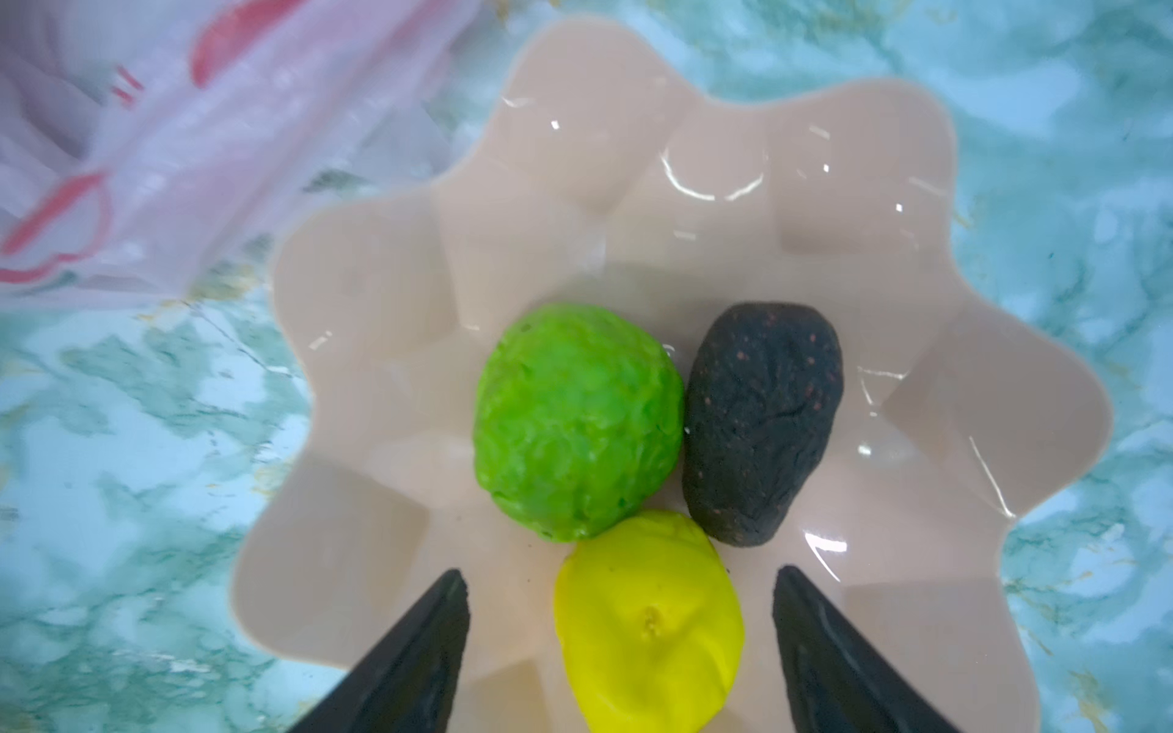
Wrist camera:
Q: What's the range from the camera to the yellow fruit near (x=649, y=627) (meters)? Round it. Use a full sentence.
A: Along the camera's viewing axis, the yellow fruit near (x=649, y=627) is 0.12 m out.
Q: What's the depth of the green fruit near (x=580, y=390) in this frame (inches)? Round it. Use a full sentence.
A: The estimated depth of the green fruit near (x=580, y=390) from the camera is 4 in.
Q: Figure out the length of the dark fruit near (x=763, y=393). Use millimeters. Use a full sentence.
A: Physically, the dark fruit near (x=763, y=393) is about 78 mm in length.
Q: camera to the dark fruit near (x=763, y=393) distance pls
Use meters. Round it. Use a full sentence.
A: The estimated depth of the dark fruit near (x=763, y=393) from the camera is 0.12 m.
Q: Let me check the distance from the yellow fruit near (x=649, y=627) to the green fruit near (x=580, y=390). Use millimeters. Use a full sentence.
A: Between the yellow fruit near (x=649, y=627) and the green fruit near (x=580, y=390), the distance is 66 mm.
